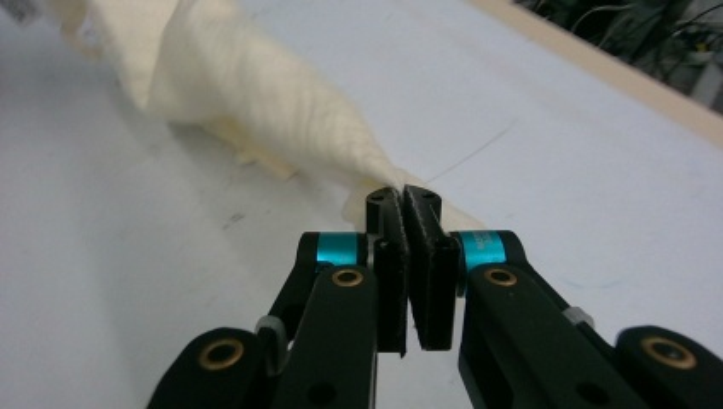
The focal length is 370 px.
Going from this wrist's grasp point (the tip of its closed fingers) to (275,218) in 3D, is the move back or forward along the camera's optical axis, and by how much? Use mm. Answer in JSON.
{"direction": "forward", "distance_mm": 143}

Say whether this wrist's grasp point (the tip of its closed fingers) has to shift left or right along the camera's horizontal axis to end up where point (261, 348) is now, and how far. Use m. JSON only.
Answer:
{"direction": "left", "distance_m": 0.024}

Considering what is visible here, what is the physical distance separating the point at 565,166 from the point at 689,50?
160.2 centimetres

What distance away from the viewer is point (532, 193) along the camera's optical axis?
274mm

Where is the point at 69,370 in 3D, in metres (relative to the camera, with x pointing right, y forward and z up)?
(-0.156, 0.197, -0.089)

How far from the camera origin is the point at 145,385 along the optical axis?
193 mm

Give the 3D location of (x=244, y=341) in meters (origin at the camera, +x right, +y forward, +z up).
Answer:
(-0.017, 0.055, -0.021)

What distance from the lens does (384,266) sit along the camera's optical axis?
0.263 ft

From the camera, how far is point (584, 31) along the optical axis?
1456 mm

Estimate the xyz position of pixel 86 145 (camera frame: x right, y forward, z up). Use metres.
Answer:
(-0.218, 0.291, 0.046)

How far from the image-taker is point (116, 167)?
27.9cm

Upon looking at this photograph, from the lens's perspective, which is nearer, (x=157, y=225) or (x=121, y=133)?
(x=157, y=225)

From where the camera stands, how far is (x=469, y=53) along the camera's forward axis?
1.241 feet

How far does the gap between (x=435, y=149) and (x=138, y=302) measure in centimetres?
23.2

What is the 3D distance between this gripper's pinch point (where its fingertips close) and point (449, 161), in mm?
193

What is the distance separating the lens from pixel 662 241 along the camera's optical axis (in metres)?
0.253

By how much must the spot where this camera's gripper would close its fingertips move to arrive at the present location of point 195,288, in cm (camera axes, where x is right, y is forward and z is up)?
(-11.0, 11.2, -4.5)

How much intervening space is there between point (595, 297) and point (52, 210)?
36.5 centimetres

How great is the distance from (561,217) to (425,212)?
0.692 feet

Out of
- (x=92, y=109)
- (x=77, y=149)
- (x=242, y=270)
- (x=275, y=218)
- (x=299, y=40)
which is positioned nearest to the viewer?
(x=242, y=270)

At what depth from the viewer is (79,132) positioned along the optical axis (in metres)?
0.299

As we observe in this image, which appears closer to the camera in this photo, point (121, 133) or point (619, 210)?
point (619, 210)

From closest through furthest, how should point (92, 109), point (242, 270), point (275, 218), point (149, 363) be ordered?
1. point (149, 363)
2. point (242, 270)
3. point (275, 218)
4. point (92, 109)

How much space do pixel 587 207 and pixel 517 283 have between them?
242mm

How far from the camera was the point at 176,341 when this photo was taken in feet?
0.677

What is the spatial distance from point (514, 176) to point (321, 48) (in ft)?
0.752

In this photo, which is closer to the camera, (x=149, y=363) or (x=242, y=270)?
(x=149, y=363)
